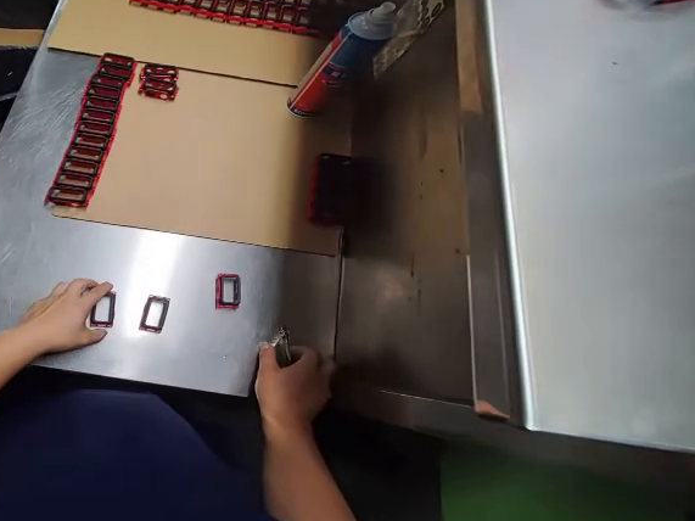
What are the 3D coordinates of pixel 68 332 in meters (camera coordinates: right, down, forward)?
(-0.285, 0.113, 0.358)

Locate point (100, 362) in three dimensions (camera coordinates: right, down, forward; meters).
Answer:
(-0.283, 0.180, 0.423)

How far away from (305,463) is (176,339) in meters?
0.220

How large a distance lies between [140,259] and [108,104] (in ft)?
1.121

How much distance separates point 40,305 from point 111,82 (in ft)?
1.646

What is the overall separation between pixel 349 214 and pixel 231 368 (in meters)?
0.361

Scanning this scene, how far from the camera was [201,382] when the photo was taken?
49.3cm

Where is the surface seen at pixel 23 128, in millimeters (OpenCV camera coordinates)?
(-462, -287, 464)

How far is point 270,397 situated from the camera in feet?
1.554

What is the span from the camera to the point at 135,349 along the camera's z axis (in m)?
0.454

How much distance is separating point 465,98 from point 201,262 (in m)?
0.388

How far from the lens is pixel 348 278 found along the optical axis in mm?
663

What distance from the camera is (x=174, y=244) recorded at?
530 millimetres

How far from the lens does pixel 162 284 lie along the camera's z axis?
0.498 metres

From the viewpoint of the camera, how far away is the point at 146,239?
509mm

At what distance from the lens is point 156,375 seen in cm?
45.9

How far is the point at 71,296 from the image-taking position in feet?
1.259

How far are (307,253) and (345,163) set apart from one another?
212mm
